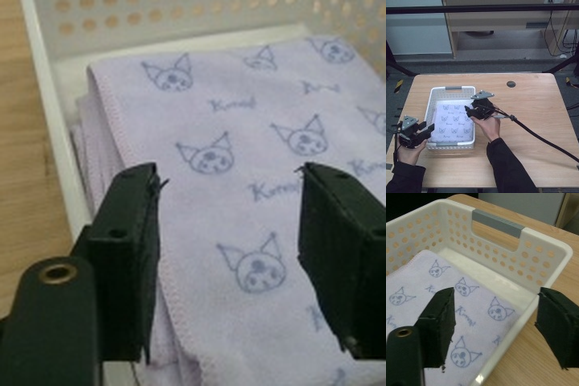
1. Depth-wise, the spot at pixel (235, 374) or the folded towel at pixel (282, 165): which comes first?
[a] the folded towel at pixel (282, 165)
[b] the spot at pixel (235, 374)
[b] the spot at pixel (235, 374)
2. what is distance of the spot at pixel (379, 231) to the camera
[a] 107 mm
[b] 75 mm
[b] 75 mm
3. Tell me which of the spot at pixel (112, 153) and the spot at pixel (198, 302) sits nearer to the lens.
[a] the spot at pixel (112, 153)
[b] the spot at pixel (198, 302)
[b] the spot at pixel (198, 302)
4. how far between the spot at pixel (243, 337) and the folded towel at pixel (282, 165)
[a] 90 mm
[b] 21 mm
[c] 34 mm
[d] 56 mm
[a] 90 mm
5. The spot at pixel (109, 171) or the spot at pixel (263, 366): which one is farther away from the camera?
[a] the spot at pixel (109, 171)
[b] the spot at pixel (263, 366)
[a] the spot at pixel (109, 171)
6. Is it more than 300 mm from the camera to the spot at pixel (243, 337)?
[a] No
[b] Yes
[a] No
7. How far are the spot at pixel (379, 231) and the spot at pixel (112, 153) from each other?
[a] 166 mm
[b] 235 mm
[a] 166 mm
